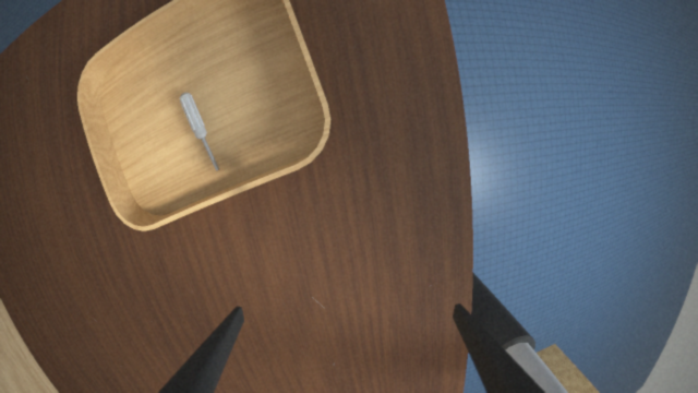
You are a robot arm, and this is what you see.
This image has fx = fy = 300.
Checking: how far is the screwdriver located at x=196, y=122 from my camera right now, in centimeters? 24.7 cm
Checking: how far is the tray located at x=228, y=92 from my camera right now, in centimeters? 25.4 cm
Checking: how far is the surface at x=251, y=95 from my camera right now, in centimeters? 25.7 cm
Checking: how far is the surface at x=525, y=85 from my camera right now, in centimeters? 118.9 cm
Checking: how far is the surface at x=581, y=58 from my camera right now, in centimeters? 116.6 cm
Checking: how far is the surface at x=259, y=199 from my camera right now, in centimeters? 28.5 cm
